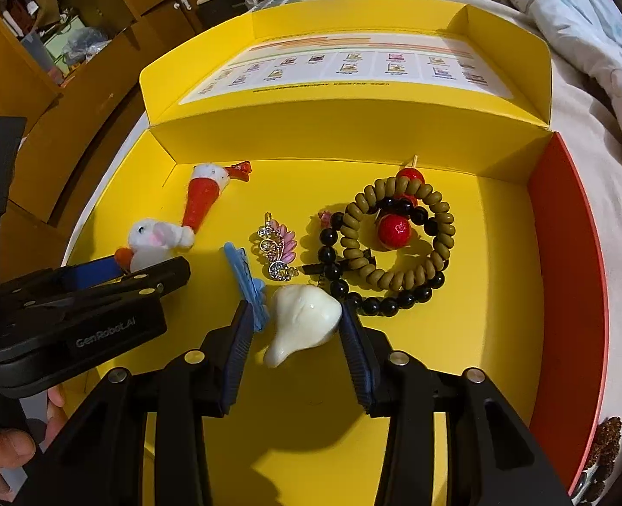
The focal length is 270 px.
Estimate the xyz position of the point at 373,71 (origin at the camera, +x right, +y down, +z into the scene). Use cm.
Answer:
(4.7, -12.9, 15.5)

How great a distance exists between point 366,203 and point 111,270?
0.179 m

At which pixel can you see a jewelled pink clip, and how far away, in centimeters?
(276,247), 15.3 centimeters

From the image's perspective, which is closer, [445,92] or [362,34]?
[445,92]

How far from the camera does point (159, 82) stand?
182mm

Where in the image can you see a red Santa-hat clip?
(205, 193)

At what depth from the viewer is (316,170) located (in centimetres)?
18.5

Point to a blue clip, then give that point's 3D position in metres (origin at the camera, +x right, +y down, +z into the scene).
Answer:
(246, 277), at (-0.035, 0.014, 0.145)

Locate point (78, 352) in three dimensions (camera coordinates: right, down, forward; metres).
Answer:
(-0.081, 0.037, 0.062)

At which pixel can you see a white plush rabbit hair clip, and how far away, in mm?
[154,241], 152 mm

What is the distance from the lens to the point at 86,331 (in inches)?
2.57

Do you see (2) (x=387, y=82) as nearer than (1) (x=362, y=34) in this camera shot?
Yes

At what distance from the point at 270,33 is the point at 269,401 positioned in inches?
17.18

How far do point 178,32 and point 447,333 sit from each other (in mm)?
1546

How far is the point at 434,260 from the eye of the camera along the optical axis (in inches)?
4.60

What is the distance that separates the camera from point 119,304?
3.13 inches

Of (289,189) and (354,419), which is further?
(289,189)

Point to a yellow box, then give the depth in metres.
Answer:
[492, 353], 0.106 metres

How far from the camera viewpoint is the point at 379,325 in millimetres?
128

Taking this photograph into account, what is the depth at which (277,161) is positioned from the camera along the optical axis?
0.199 metres

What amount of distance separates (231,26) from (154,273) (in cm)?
33.6

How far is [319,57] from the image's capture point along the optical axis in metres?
0.189

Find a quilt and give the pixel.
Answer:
(578,21)
